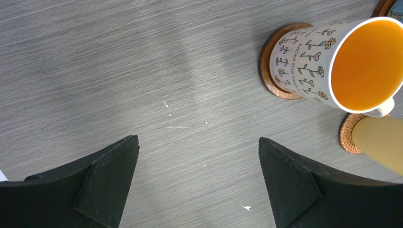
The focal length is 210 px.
The white patterned cup at (x=309, y=57) sits 147 millimetres from the gripper's fingertips.
In this image, the yellow cup at (x=380, y=140) sits on the gripper's right.
The gripper's remaining advance to be level with the yellow cup at (x=380, y=140) is 83 millimetres.
